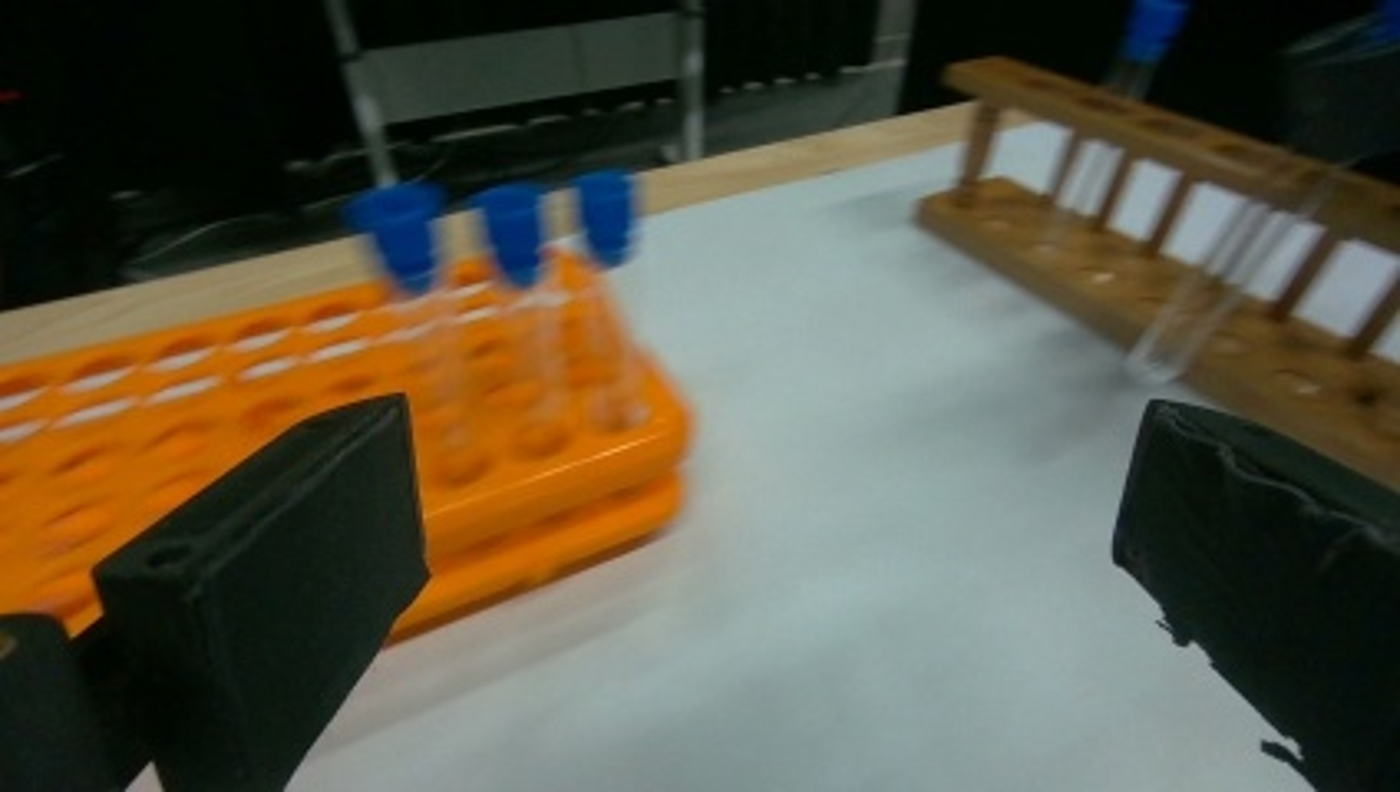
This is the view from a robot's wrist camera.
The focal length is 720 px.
> For a robot that picked up the wooden rack at 1299,377, which way would it carry it to reach the orange rack at 137,414, left or right in the frame?
Left
> Taking the orange rack at 137,414 as the fixed target, in which direction, right or left, must the blue screw cap at 506,206 travel within the frame?
Left
> If someone dragged the blue screw cap at 506,206 to the wooden rack at 1299,377, would that drag bring the object closer to the camera or farther from it?
Farther
> I'm curious, is the blue screw cap at 506,206 narrower than 3 cm?
Yes
> To get the blue screw cap at 506,206 to the wooden rack at 1299,377, which way does it have to go in the frame: down or up?
Down
> As seen in the frame, should the blue screw cap at 506,206 be carried up or down to reach the orange rack at 137,414?
Down
